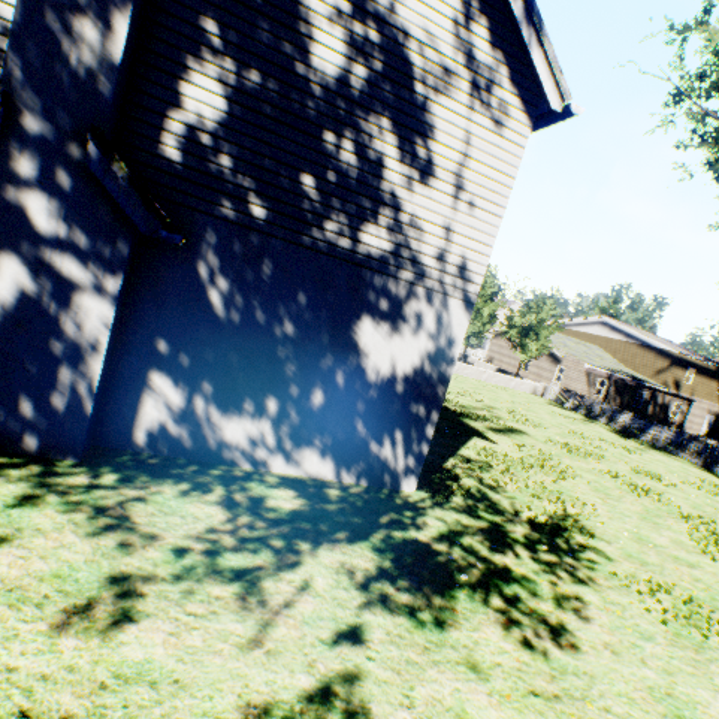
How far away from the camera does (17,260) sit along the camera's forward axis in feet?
19.2

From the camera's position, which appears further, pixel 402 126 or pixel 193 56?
pixel 402 126

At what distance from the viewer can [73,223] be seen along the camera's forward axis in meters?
5.92

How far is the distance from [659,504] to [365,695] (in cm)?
1237

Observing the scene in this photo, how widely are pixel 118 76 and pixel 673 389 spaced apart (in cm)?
4975

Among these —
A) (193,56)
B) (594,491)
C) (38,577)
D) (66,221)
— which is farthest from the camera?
(594,491)

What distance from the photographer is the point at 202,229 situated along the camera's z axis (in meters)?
6.83

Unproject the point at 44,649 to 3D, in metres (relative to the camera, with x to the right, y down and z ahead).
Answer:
(-2.23, 2.08, 3.59)

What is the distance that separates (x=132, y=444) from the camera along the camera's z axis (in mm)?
7152

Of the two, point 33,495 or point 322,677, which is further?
point 33,495

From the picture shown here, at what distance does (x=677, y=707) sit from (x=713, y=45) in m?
19.7

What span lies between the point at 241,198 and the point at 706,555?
11415mm

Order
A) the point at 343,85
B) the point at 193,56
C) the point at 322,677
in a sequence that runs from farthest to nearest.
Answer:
the point at 343,85, the point at 193,56, the point at 322,677

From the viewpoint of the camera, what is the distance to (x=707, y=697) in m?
4.87

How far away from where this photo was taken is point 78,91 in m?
5.68

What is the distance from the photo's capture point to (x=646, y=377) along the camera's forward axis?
44.6 meters

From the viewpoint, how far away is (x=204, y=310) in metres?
7.04

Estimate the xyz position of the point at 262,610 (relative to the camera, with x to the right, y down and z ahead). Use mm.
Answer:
(-891, 2357, 4529)

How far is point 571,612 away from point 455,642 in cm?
213

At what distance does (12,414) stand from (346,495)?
4479 mm

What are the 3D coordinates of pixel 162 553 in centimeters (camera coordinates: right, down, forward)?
(-197, 198, 500)

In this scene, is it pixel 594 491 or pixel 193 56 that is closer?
pixel 193 56

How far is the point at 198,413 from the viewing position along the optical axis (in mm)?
7299
